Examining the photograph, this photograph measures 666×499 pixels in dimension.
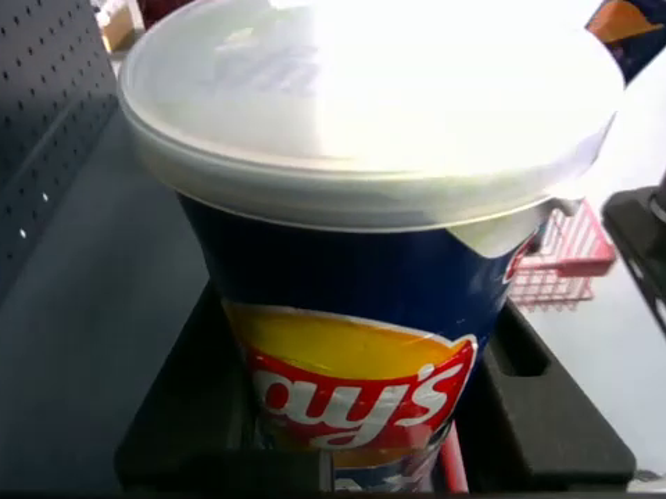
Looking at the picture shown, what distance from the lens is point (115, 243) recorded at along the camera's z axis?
380 mm

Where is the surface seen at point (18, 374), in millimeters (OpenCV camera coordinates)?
(-205, 82, 287)

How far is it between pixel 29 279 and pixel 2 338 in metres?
0.062

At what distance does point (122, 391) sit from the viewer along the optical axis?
0.273 m

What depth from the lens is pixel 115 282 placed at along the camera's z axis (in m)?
0.345

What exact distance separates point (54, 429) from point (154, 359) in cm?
6.6

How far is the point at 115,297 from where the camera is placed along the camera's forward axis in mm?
333

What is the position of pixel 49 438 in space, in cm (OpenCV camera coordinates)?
(-16.3, 10.9, 25.3)

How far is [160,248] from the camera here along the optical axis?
0.369 metres

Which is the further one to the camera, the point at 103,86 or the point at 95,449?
the point at 103,86

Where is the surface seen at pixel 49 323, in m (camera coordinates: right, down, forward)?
(-0.205, 0.054, 0.320)

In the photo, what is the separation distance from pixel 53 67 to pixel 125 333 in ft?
1.048

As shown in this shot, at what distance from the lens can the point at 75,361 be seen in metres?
0.292

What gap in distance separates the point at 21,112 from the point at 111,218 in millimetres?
126

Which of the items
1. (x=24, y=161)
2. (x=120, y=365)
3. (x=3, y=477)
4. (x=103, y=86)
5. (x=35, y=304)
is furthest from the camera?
(x=103, y=86)

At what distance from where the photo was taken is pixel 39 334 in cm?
31.2

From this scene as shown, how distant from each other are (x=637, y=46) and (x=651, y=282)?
22.9 cm

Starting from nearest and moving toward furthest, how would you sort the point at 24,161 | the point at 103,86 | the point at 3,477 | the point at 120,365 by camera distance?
the point at 3,477 < the point at 120,365 < the point at 24,161 < the point at 103,86

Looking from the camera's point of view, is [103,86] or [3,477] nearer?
[3,477]

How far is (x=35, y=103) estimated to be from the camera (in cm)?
42.5

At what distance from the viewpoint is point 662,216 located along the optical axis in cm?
51.1

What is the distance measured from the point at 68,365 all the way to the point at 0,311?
0.311ft

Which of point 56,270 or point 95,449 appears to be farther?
point 56,270
